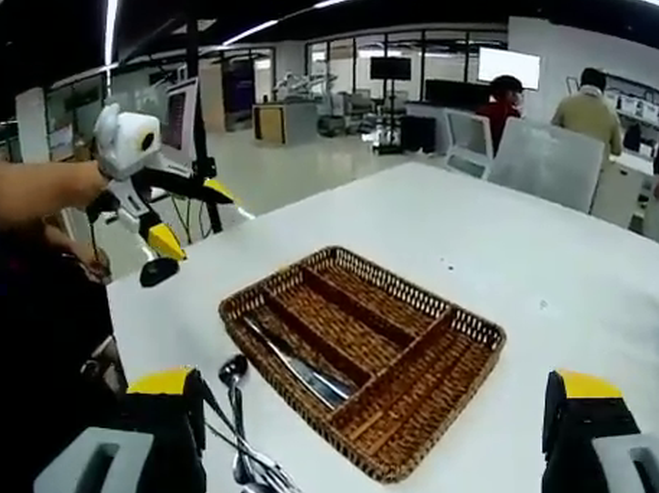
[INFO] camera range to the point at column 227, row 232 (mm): 760
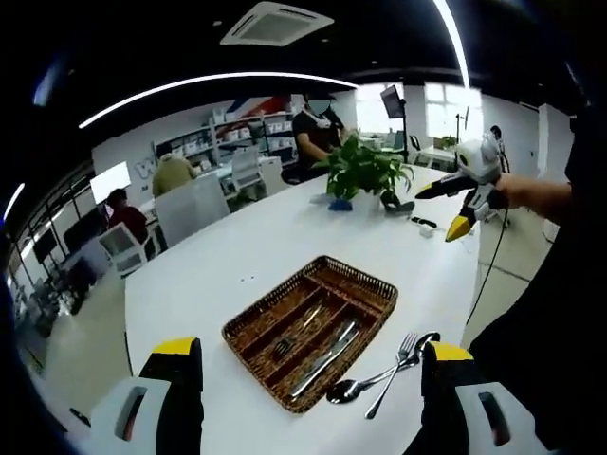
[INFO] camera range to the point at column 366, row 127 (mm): 5012
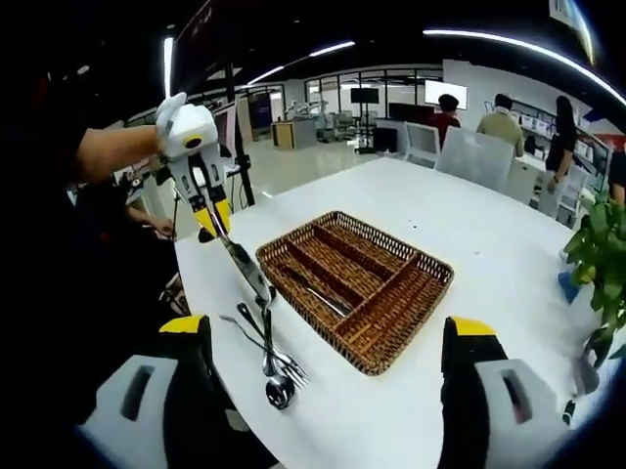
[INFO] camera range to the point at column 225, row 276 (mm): 443
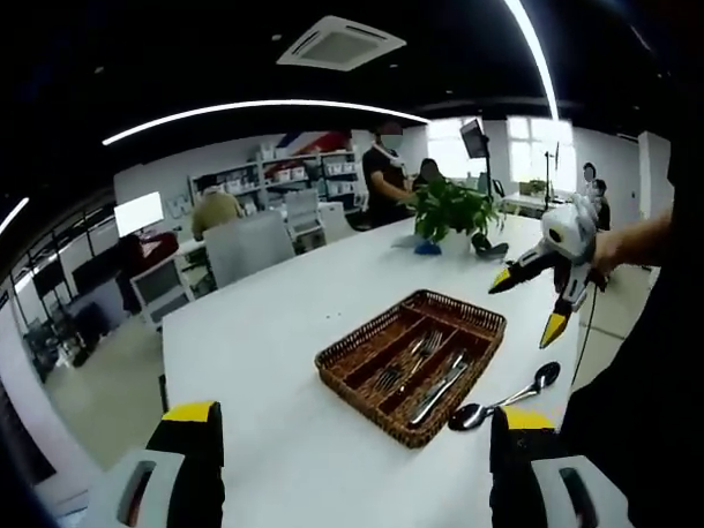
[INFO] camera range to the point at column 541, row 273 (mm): 704
